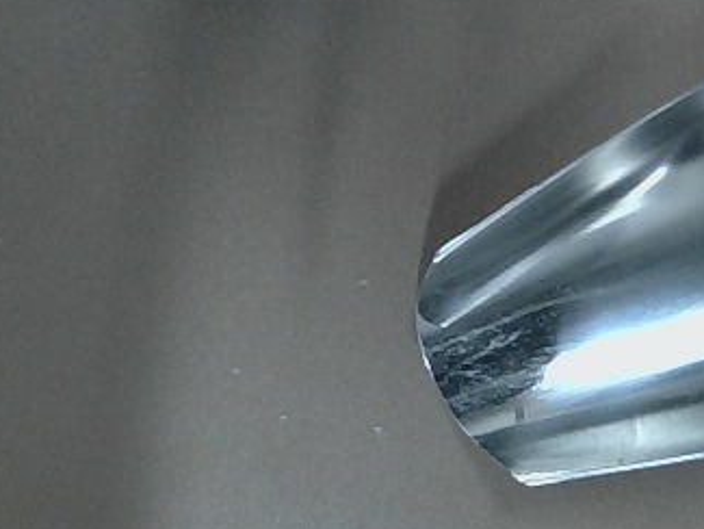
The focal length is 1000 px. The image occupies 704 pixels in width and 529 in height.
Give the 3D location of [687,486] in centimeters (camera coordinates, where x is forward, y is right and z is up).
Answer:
(28.6, 9.9, -6.5)

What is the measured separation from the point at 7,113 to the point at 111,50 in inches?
1.25

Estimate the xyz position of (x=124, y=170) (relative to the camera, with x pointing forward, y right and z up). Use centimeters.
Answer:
(27.6, -6.0, 2.5)

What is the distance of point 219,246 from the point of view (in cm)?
27.8

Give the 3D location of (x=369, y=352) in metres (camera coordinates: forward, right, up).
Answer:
(0.281, 0.005, -0.025)

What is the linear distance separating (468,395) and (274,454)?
0.188ft

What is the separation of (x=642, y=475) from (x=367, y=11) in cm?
15.3

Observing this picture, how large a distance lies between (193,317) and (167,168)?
4.1 centimetres

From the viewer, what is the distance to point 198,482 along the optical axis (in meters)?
0.283

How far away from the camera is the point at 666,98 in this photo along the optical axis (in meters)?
0.277

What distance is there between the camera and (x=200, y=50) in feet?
0.899

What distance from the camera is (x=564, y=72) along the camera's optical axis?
0.906 feet

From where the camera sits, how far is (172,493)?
0.283 metres

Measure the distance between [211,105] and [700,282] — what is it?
13.9 centimetres

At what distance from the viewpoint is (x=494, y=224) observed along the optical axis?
0.888ft

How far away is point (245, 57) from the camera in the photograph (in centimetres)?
27.4

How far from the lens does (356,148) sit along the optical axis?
277mm

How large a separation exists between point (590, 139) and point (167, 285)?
123 millimetres
